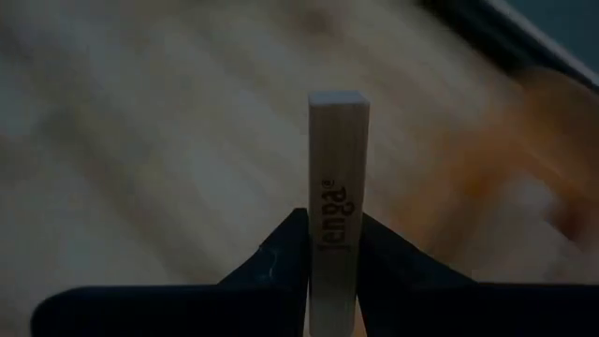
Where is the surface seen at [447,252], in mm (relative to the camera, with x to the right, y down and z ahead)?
(90, 51, 187)

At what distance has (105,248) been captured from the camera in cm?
23.5

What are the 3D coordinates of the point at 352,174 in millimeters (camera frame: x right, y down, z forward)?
(12, 1, 73)

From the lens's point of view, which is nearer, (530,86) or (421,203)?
(530,86)

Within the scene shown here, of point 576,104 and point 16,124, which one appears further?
point 16,124

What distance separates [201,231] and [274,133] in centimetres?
9.3

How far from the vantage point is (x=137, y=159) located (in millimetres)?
238

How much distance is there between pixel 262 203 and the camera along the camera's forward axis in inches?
8.98

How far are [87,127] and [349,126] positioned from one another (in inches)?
10.00

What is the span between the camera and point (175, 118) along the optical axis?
238mm

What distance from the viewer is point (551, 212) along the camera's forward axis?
175 mm

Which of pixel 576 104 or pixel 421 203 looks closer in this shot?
pixel 576 104

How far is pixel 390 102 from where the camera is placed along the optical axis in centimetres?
22.6

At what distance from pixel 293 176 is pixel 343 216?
152mm

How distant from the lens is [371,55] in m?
0.23

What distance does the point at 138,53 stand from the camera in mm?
244

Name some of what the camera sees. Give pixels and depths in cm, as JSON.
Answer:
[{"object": "tan wooden block", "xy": [337, 188], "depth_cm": 7.5}]

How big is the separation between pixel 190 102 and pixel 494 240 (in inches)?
8.92
